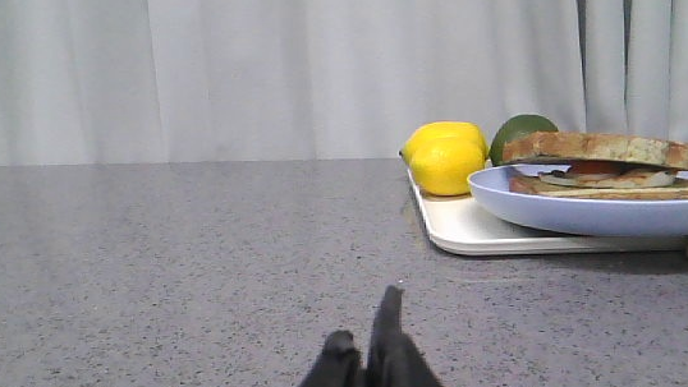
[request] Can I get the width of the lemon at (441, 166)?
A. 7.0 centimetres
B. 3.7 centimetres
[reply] A
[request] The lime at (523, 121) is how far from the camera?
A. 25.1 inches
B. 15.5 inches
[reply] A
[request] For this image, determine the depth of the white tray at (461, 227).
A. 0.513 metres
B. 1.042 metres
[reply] A
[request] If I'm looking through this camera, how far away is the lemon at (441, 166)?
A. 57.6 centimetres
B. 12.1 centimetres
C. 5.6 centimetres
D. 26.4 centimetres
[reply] A
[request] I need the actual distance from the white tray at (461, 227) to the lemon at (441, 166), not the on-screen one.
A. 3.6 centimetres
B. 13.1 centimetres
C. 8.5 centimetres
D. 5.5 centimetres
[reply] C
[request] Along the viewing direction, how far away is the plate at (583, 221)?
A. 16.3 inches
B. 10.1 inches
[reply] A
